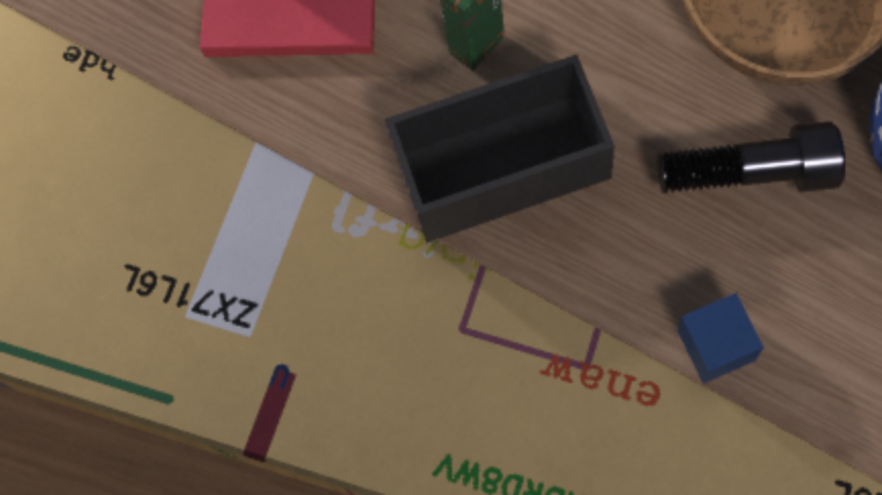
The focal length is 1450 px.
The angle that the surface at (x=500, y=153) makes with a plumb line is 90°.
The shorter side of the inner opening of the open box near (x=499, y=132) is 3 cm.
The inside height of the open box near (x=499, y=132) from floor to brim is 3 cm.
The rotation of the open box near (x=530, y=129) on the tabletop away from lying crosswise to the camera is 19°.
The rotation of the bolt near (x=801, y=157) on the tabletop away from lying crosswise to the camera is 5°.
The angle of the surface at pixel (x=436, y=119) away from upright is 1°.
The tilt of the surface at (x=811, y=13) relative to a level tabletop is 0°.
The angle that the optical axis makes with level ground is 73°.
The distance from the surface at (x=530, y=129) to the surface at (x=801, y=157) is 10 cm.
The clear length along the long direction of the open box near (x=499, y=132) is 7 cm.
